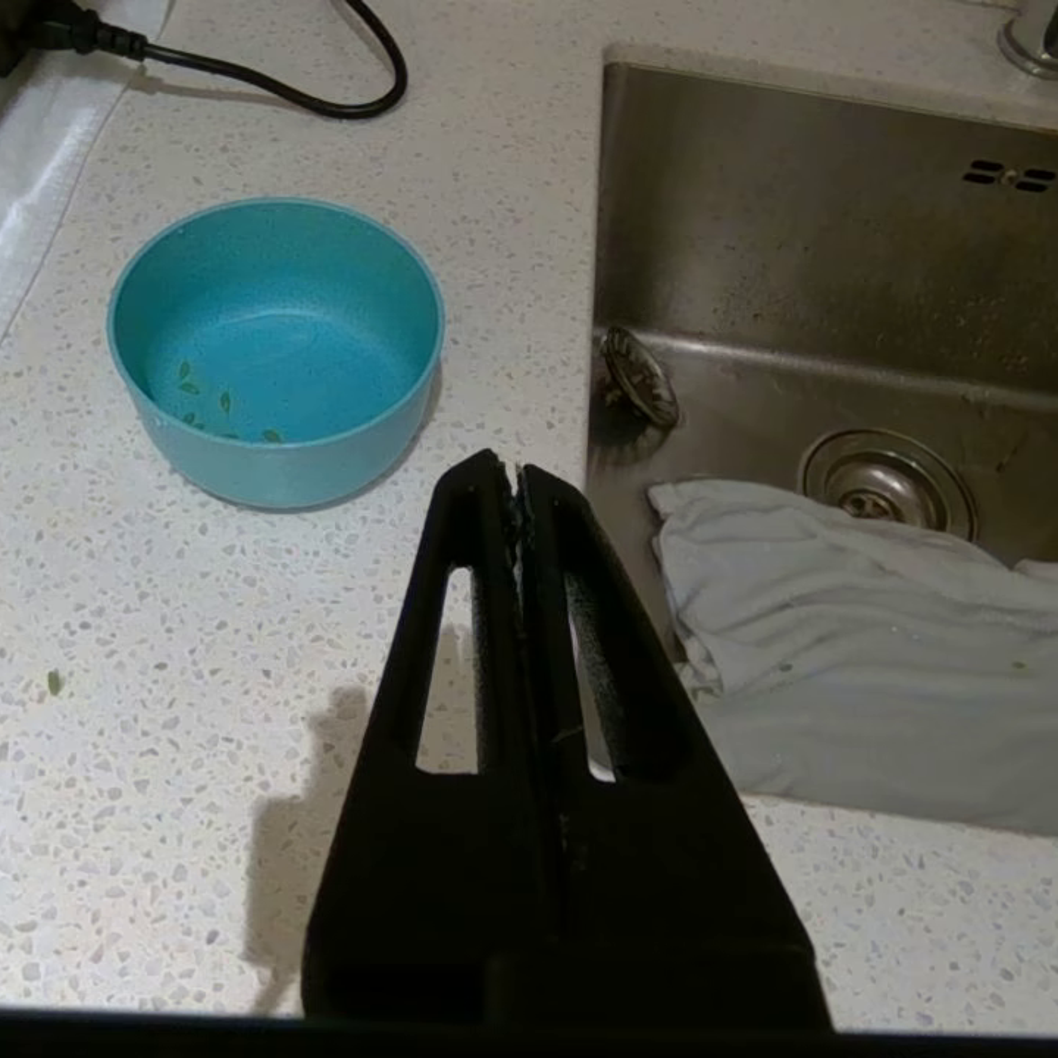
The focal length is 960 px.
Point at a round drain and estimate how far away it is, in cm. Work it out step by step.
Location: (877, 475)
Edges: (804, 460), (969, 494)
Size in the image = √((969 − 804)² + (494 − 460)²) = 168 px
Physical size ≈ 11.5 cm
Distance from the camera = focal length × physical size / size in the image = 960 × 11.5 / 168 = 65.7 cm
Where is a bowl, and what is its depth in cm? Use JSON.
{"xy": [276, 306], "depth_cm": 36.8}
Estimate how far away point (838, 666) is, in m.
0.560
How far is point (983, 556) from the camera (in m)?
0.610
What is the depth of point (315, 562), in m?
0.329
